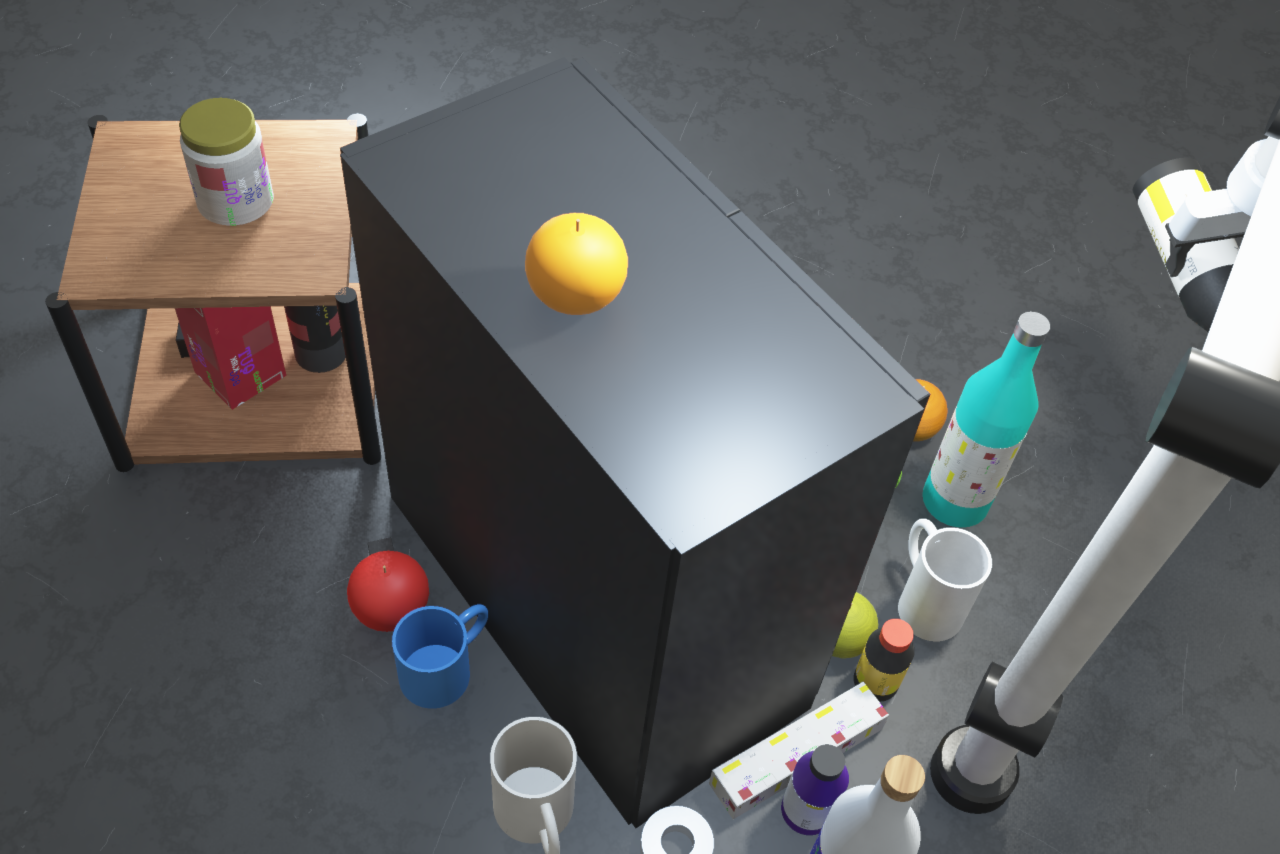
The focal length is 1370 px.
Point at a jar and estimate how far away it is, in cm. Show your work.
Position in the image: (225, 161)
Opposite edges: (210, 99), (241, 223)
Size in pixels = √((241 - 210)² + (223 - 99)²) = 128 px
Real size ≈ 12.0 cm
Depth = focal length · real size / size in pixels = 1370 · 12.0 / 128 = 128.4 cm
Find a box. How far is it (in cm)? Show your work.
Position in the image: (791, 744)
Opposite edges: (718, 797), (878, 701)
Size in pixels = √((878 - 718)² + (797 - 701)²) = 187 px
Real size ≈ 18.8 cm
Depth = focal length · real size / size in pixels = 1370 · 18.8 / 187 = 137.7 cm
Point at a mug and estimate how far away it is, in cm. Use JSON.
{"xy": [533, 771], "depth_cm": 131.5}
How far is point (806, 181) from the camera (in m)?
1.839
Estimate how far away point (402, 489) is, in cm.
143.6
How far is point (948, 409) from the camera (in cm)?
161.9
